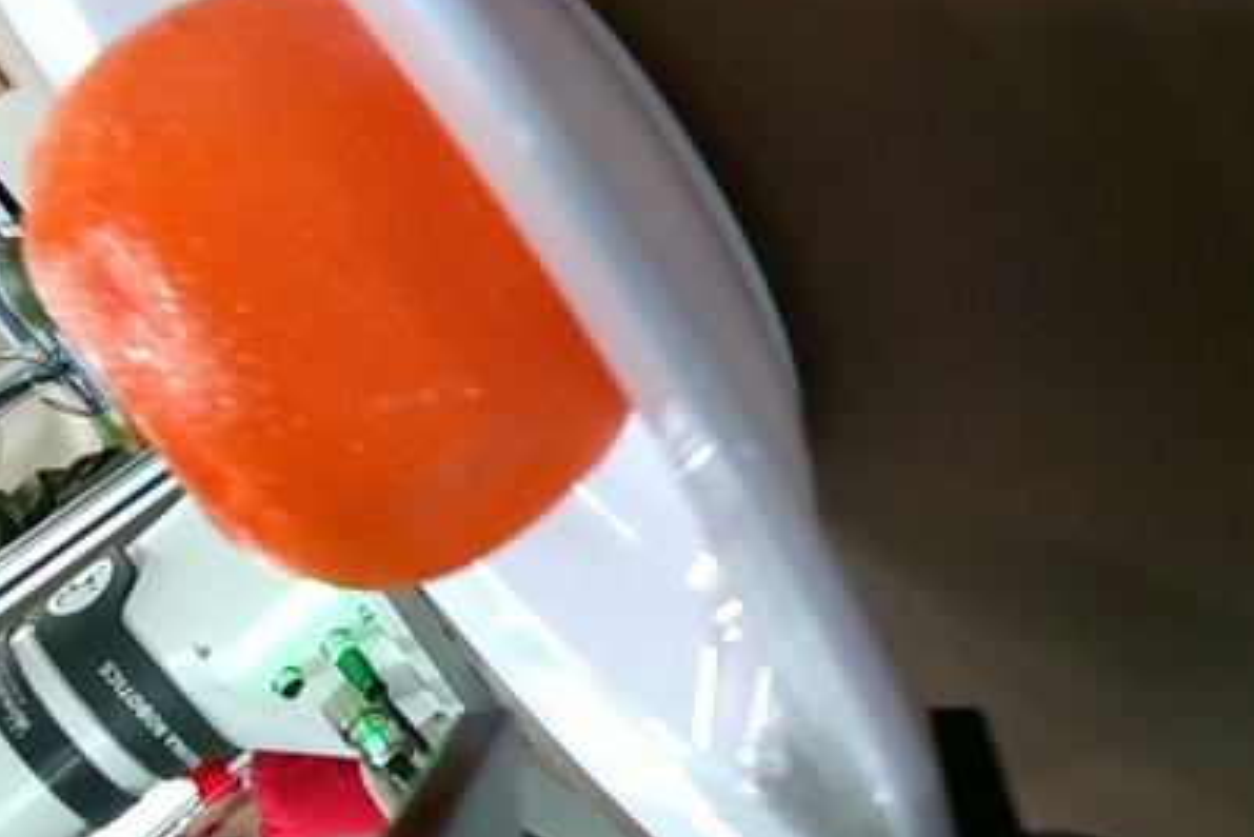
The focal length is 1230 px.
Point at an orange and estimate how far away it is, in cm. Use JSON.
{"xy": [304, 295], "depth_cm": 11.8}
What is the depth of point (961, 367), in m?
0.133
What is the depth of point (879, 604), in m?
0.191
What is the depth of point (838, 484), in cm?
17.4
